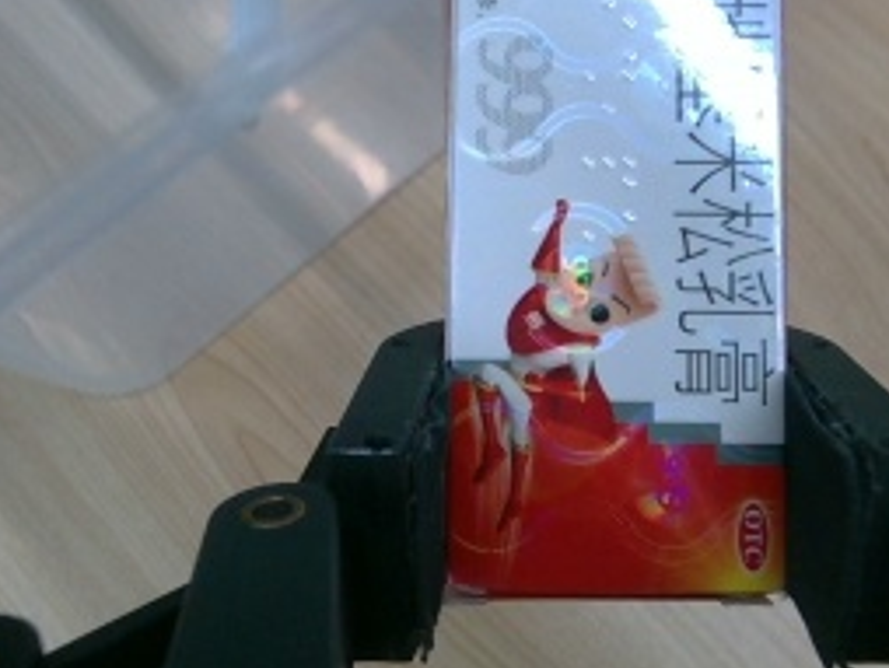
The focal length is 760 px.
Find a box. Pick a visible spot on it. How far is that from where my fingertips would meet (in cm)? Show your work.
Where the fingertips would meet: at (593, 390), depth ≈ 11.2 cm
Box: at (614, 148), depth ≈ 9.3 cm
Forward = object depth − fingertip depth = 9.3 − 11.2 = -1.9 cm
Right of the fingertips ≈ 0.1 cm
Down from the fingertips ≈ -3.1 cm
Total distance = √(forward² + right² + down²) = √((-1.9)² + 0.1² + (-3.1)²) = 3.6 cm
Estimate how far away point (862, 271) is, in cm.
26.0
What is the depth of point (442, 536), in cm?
8.8
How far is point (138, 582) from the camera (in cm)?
22.1
